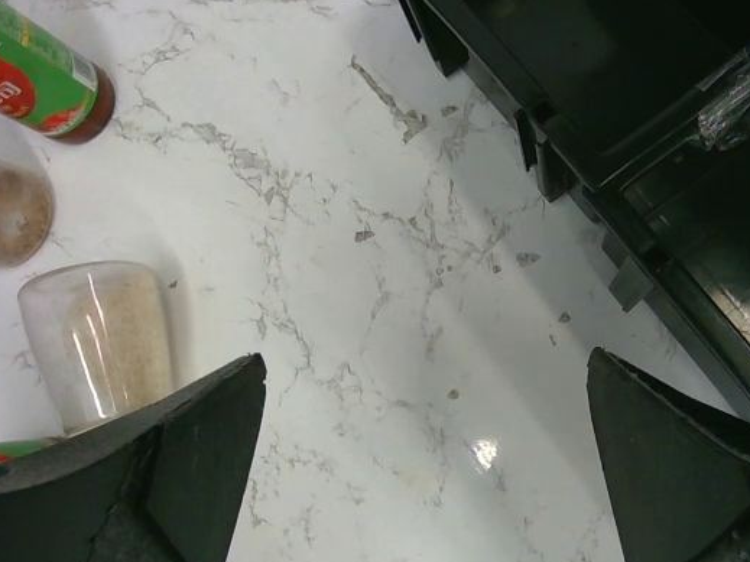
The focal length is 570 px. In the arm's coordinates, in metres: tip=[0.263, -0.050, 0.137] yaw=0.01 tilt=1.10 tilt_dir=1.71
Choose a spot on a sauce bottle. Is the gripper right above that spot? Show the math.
Sauce bottle: at (19, 70)
Going straight down, the gripper lands at: (494, 387)
Error right in the image ≈ -0.227 m
Error up in the image ≈ 0.161 m
Image right, in the arm's axes = (cos(yaw), sin(yaw)) = (cos(0.01), sin(0.01)) = (1.000, 0.010)
Image up, in the arm's axes = (-sin(yaw), cos(yaw)) = (-0.010, 1.000)
Move = error right · image right + error up · image up = -0.227 · (1.000, 0.010) + 0.161 · (-0.010, 1.000) = (-0.229, 0.159) m
Goal = tip + move = (0.263, -0.050) + (-0.229, 0.159) = (0.034, 0.109) m
Distance to move = √((-0.229)² + 0.159²) = 0.279 m
Lined up (within 0.02 m)? 0.279 ≥ 0.02, so no
